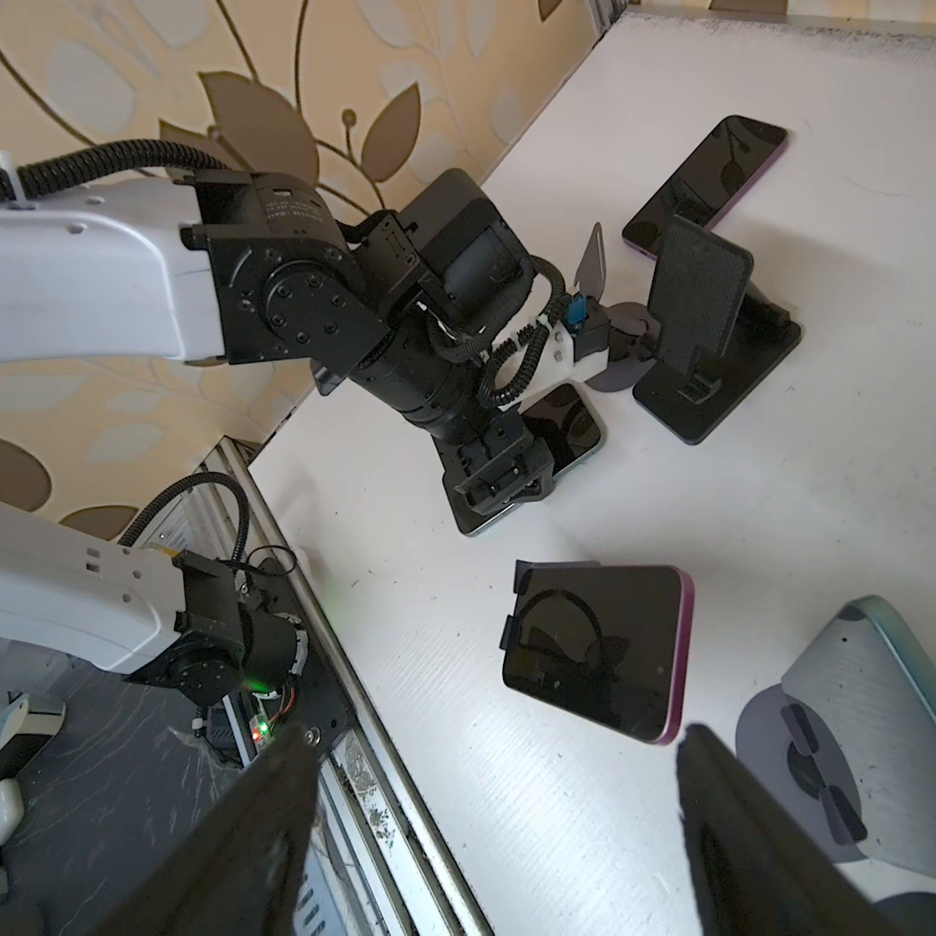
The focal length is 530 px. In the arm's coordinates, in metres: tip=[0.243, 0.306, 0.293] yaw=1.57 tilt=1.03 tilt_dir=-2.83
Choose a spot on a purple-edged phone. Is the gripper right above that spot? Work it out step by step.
Purple-edged phone: at (595, 648)
Where the gripper would land: (703, 759)
Offset right in the picture ≈ -0.030 m
Offset up in the picture ≈ 0.045 m
Picture right, in the arm's axes = (cos(yaw), sin(yaw)) = (cos(1.57), sin(1.57)) = (0.001, 1.000)
Picture up, in the arm's axes = (-sin(yaw), cos(yaw)) = (-1.000, 0.001)
Move = offset right × picture right + offset up × picture up = -0.030 × (0.001, 1.000) + 0.045 × (-1.000, 0.001) = (-0.045, -0.030) m
Target = tip + move = (0.243, 0.306) + (-0.045, -0.030) = (0.198, 0.276) m
Length of the move = √((-0.045)² + (-0.030)²) = 0.054 m
Lined up (within 0.02 m)? 0.054 ≥ 0.02, so no
